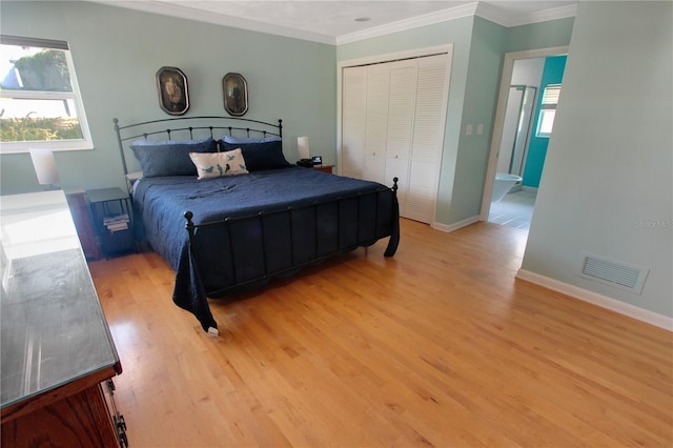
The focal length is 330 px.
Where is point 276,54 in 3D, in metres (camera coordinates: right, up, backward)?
(-0.77, 2.17, -4.17)

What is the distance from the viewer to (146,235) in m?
3.11

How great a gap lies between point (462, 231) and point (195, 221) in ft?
10.1

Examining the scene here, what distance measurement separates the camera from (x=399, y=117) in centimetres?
415

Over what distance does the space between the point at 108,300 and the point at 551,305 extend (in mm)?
3314

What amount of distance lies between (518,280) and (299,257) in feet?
6.21

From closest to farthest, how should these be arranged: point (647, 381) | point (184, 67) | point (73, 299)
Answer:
point (73, 299)
point (647, 381)
point (184, 67)

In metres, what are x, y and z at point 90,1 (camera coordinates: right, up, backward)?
(-2.22, 2.01, -2.95)

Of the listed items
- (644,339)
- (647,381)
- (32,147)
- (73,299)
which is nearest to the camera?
(73,299)

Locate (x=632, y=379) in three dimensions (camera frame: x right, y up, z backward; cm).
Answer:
(161, -84, -177)

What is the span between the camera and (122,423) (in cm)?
105

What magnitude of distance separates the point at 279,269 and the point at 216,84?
2568 millimetres

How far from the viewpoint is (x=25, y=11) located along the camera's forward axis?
2727 millimetres

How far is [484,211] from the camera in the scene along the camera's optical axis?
14.3 feet

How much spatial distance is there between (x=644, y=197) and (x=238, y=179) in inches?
127

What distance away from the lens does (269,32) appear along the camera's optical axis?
4023 millimetres

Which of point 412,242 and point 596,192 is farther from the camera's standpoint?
point 412,242

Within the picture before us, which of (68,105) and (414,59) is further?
(414,59)

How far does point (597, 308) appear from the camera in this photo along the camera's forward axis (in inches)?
95.1

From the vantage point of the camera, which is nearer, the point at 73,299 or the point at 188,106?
the point at 73,299

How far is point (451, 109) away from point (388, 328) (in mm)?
2603

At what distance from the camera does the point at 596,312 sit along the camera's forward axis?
2365 mm

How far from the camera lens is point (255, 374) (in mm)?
1777
